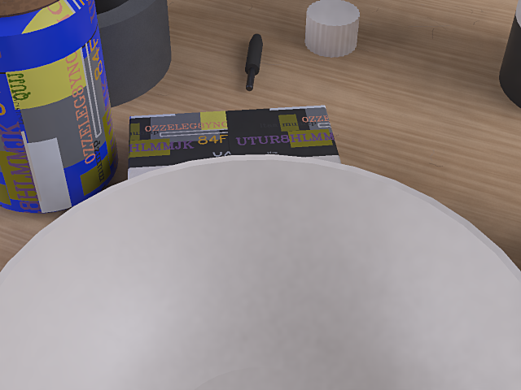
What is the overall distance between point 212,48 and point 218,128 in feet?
0.378

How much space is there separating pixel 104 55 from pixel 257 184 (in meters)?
0.141

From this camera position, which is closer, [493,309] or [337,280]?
[493,309]

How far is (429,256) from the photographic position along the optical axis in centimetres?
27.4

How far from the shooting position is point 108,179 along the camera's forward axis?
356 mm

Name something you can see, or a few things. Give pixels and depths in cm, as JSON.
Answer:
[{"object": "plug", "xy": [253, 60], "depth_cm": 42.8}]

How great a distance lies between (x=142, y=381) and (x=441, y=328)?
0.108m

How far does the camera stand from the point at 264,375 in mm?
285

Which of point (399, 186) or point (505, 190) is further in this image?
point (505, 190)

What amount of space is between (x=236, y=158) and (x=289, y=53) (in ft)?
0.595

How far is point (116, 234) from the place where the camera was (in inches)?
10.93

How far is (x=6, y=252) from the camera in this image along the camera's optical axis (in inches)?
13.13

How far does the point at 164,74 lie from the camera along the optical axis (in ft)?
1.410

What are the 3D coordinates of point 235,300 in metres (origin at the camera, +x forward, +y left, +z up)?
(0.297, 0.010, -0.040)

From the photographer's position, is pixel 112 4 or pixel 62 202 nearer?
pixel 62 202

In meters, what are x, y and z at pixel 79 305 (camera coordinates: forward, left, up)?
(0.271, 0.063, -0.039)

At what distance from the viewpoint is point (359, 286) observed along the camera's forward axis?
0.291m

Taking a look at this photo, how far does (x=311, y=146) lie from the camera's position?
13.48 inches
